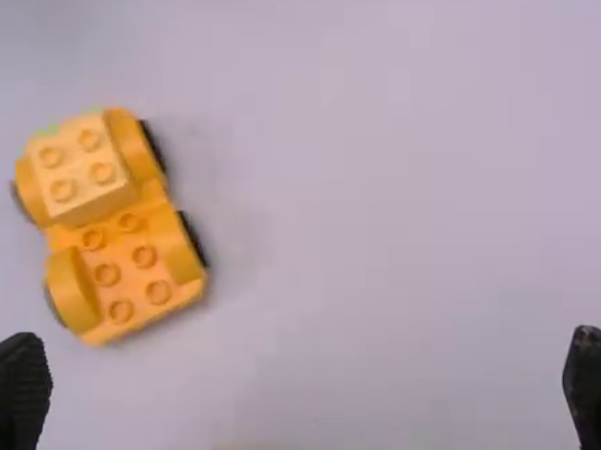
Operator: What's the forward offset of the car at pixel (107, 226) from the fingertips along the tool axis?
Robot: 11.6 centimeters
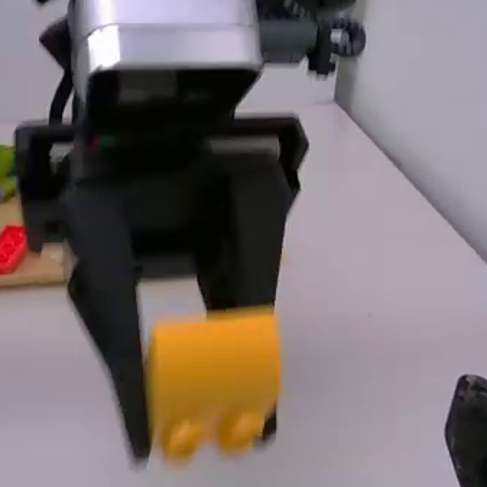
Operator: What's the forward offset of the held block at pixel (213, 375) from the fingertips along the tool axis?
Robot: 3.8 centimeters
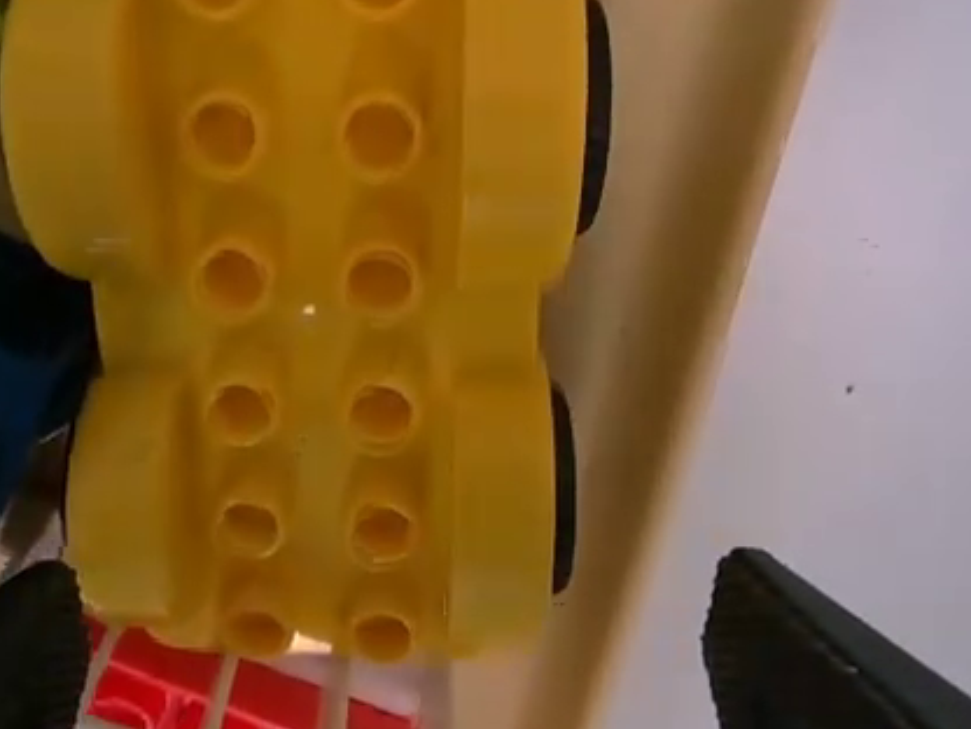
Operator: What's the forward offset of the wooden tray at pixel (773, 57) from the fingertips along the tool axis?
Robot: 4.1 centimeters
